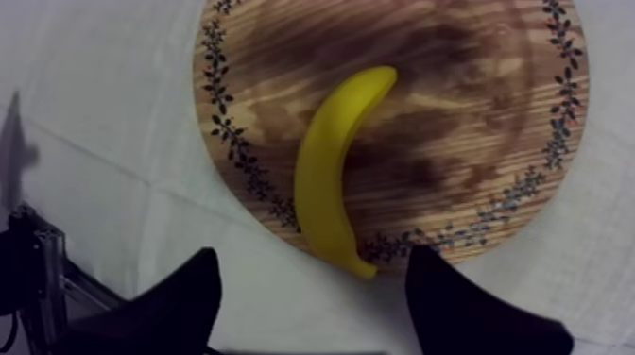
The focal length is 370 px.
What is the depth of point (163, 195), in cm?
30.9
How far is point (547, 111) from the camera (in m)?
0.23
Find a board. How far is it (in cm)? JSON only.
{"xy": [473, 124], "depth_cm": 24.7}
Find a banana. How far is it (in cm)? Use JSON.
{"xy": [331, 170], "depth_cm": 23.9}
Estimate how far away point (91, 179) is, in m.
0.33
